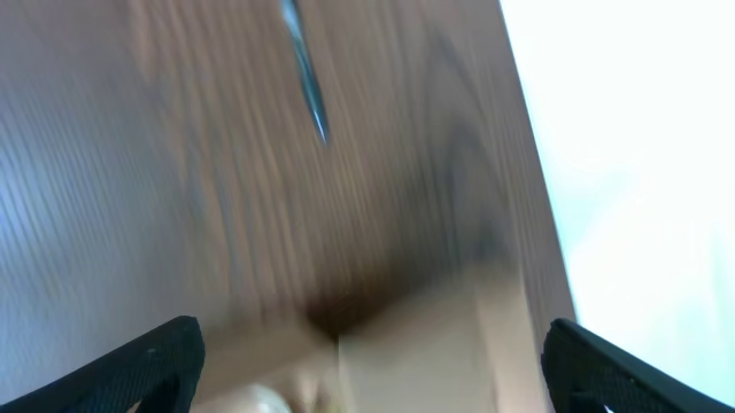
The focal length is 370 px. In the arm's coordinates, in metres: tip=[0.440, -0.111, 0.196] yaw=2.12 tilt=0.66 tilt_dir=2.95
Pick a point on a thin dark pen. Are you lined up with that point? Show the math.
Thin dark pen: pixel (310, 86)
Where the gripper would land if lowered straight down: (240, 254)
Offset right in the picture ≈ 0.052 m
Offset up in the picture ≈ 0.133 m
Picture right, in the arm's axes = (cos(yaw), sin(yaw)) = (cos(2.12), sin(2.12)) = (-0.522, 0.853)
Picture up, in the arm's axes = (-sin(yaw), cos(yaw)) = (-0.853, -0.522)
Move = offset right · picture right + offset up · picture up = 0.052 · (-0.522, 0.853) + 0.133 · (-0.853, -0.522) = (-0.141, -0.025) m
Target = tip + move = (0.440, -0.111) + (-0.141, -0.025) = (0.299, -0.136) m
Distance to move = √((-0.141)² + (-0.025)²) = 0.143 m
Lined up (within 0.02 m)? 0.143 ≥ 0.02, so no
